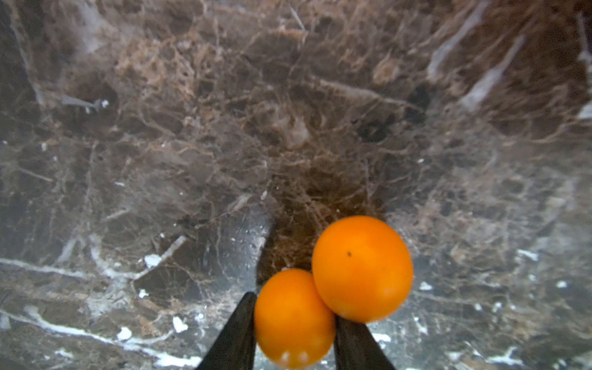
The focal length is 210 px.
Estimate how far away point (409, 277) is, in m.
0.07
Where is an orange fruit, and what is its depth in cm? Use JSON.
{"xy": [362, 265], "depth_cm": 6.3}
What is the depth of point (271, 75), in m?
0.08
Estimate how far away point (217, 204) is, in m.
0.09
